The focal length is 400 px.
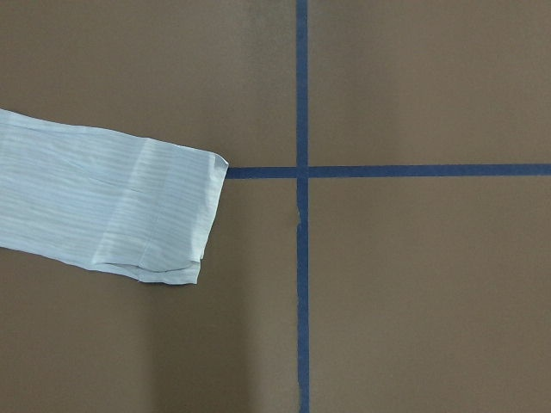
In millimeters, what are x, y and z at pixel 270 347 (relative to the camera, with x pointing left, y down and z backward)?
(5, 122, -342)

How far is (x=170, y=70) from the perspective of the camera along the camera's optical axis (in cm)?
35.1

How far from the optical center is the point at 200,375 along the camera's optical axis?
0.343m

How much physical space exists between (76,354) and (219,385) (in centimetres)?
12.8

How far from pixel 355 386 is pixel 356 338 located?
0.134 feet

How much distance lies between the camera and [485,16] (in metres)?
0.347

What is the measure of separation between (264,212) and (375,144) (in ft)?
0.370

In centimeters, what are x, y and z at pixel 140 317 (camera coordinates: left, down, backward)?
(11.8, 9.8, -34.6)

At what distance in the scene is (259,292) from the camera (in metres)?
0.344

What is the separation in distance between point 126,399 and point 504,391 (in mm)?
323

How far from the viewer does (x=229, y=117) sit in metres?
0.349

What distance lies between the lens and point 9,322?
0.347 m

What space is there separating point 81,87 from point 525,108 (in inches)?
15.33

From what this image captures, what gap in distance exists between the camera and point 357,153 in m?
0.346

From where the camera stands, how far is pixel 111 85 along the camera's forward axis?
0.352 metres

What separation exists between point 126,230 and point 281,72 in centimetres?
19.3

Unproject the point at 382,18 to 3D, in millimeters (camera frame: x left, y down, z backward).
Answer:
(-93, -164, -349)

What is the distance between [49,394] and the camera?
1.129ft
